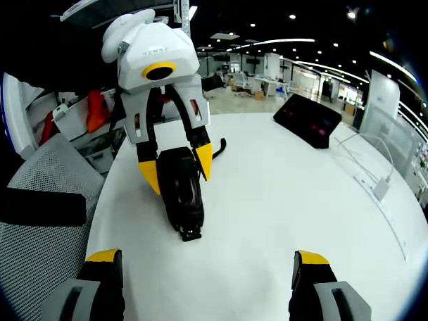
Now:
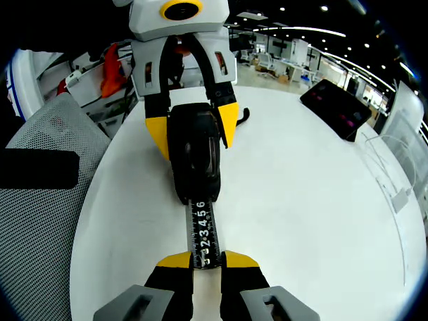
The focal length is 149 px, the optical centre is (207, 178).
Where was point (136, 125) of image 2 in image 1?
[127, 164]
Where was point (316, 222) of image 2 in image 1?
[294, 229]
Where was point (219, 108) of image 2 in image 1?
[196, 149]
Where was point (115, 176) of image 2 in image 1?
[114, 212]
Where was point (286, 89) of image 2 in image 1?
[262, 106]
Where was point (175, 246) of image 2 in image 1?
[175, 265]
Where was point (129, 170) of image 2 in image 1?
[126, 206]
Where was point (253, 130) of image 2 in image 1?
[230, 157]
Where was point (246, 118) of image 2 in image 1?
[224, 148]
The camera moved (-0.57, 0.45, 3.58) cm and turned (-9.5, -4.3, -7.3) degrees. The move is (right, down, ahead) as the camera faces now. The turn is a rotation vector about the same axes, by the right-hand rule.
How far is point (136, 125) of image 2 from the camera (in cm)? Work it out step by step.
In image 1: (127, 164)
Lens distortion: too large to triangulate
Estimated depth ≈ 28.0 cm
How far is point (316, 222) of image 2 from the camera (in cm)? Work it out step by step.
In image 1: (294, 229)
Lens distortion: too large to triangulate
Estimated depth ≈ 13.9 cm
